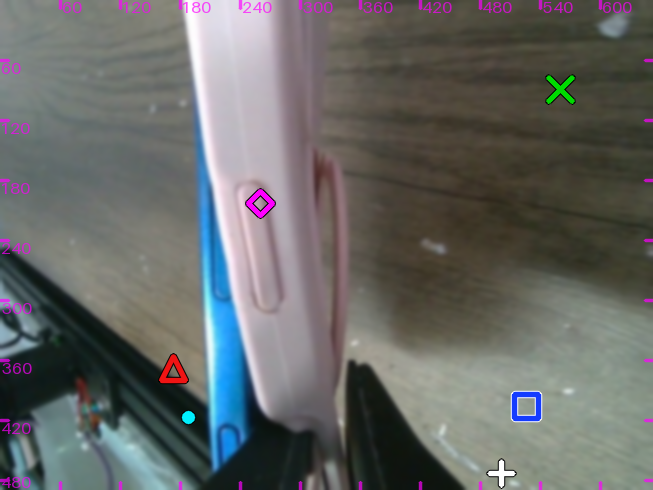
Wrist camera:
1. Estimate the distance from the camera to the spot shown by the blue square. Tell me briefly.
Depth: 13.3 centimeters.
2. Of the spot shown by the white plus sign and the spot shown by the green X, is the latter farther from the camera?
no
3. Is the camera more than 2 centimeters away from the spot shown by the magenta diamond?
yes
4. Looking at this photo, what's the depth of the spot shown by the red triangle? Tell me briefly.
29.9 centimeters.
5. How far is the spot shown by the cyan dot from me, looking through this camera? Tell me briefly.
Close to 30.4 centimeters.
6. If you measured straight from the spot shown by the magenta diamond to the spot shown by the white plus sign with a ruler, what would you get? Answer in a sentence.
The distance is about 14.8 centimeters.
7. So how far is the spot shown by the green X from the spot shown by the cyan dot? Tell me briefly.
Estimated: 31.3 centimeters.
